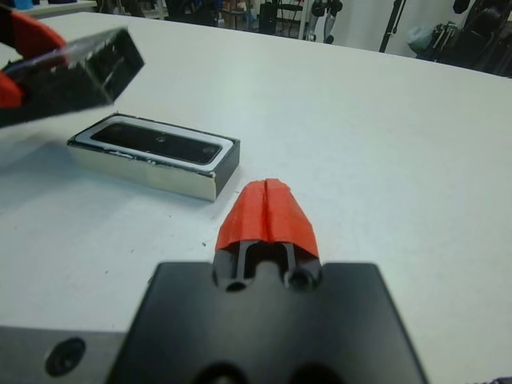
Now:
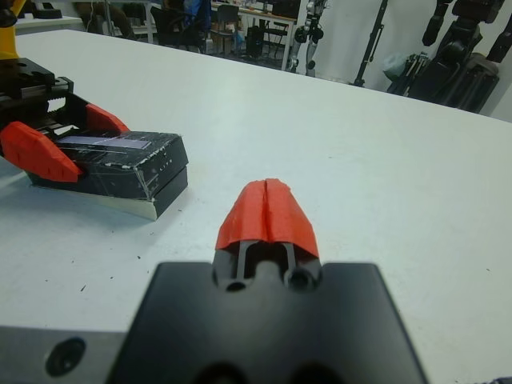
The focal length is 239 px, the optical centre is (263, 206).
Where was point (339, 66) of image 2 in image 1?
[359, 39]
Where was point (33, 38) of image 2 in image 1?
[51, 24]
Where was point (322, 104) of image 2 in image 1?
[368, 77]
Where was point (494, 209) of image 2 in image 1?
out of view
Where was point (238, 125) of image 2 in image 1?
[285, 103]
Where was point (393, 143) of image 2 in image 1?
[460, 118]
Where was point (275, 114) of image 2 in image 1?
[322, 90]
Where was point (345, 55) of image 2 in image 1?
[365, 28]
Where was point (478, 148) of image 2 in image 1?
out of view
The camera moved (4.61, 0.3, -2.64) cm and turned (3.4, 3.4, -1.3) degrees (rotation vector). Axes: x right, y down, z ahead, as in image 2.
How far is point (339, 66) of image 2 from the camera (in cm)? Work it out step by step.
Match in image 1: (359, 39)
Lens distortion: small
With the camera's turn undone = (359, 39) rotated by (-3.4, -3.4, 1.3) degrees = (343, 64)
Parallax in x = 343 - 339 = 4 px, too small to triangulate
Depth ≈ 277.7 cm
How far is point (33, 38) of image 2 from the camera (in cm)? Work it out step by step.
Match in image 1: (51, 24)
Lens distortion: too large to triangulate
Depth ≈ 56.4 cm
